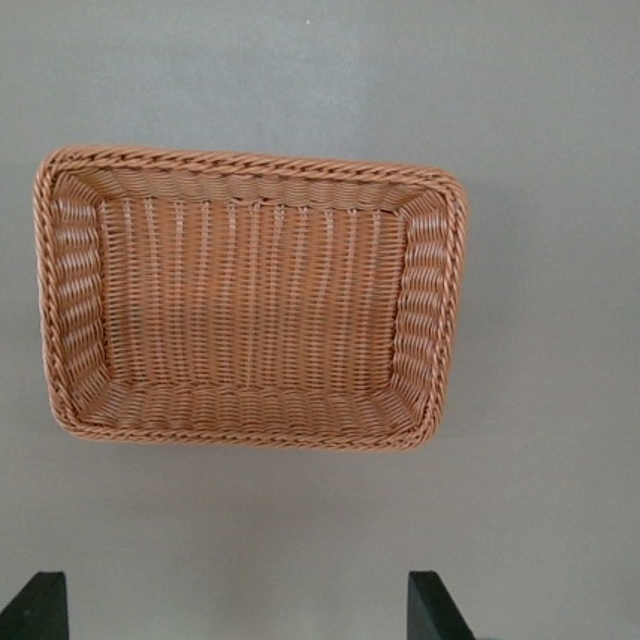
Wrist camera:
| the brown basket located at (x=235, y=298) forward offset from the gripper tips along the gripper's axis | 37.9 centimetres |
